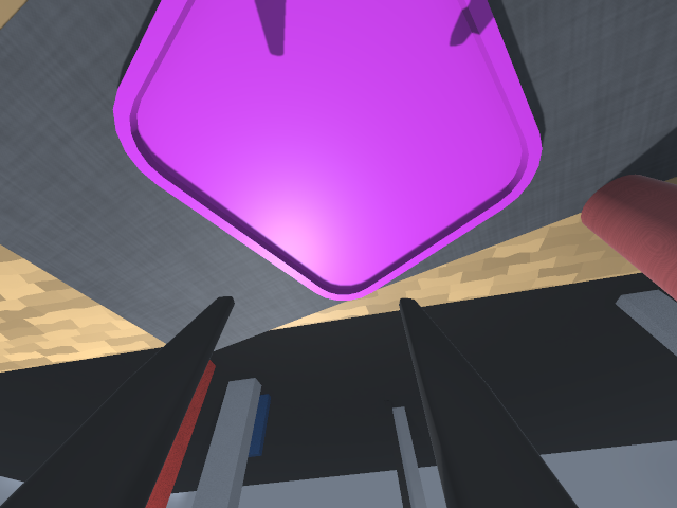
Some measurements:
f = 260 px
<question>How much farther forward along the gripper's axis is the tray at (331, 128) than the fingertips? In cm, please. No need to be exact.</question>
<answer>9 cm</answer>
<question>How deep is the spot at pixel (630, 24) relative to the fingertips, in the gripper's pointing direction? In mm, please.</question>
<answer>101 mm</answer>
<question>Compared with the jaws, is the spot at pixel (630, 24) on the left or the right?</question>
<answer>right</answer>
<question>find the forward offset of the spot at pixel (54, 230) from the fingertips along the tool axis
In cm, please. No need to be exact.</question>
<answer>9 cm</answer>
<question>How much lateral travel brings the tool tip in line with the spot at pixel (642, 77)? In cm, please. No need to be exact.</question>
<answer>right: 19 cm</answer>
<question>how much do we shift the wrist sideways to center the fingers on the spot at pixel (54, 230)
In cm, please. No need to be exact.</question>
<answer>left: 21 cm</answer>
